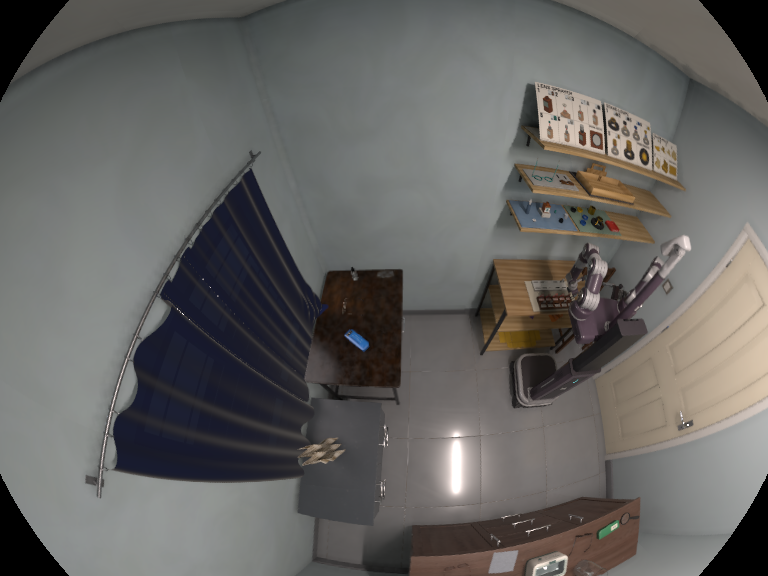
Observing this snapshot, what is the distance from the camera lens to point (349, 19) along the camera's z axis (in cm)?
67.5

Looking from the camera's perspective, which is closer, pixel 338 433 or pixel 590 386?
pixel 338 433

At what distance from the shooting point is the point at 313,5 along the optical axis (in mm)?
600

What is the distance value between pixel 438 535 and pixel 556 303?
5.875ft

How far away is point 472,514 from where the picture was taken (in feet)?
4.537

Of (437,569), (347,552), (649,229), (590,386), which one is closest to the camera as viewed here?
(437,569)

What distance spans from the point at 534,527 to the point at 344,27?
290.2cm

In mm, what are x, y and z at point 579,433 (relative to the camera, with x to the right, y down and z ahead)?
(1783, 1327, 1597)

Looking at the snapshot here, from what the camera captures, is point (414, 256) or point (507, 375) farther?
point (507, 375)

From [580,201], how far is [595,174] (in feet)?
0.935

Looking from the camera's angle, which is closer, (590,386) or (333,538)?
(333,538)

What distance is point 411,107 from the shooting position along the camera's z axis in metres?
1.040

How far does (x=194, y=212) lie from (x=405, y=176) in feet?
3.607

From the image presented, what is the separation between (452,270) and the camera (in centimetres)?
200.3

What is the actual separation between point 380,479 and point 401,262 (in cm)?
169.5

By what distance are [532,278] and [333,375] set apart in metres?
1.554

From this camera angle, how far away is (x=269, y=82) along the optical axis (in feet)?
2.980

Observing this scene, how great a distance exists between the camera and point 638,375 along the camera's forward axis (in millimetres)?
1252

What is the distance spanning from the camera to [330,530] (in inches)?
54.61

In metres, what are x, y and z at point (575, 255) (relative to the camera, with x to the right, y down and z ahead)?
(1.603, -0.272, 1.727)

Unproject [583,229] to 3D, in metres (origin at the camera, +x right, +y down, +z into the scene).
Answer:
(1.216, -0.356, 1.210)

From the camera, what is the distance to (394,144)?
3.988 ft

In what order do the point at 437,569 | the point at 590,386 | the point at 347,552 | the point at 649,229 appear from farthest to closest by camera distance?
1. the point at 590,386
2. the point at 347,552
3. the point at 649,229
4. the point at 437,569
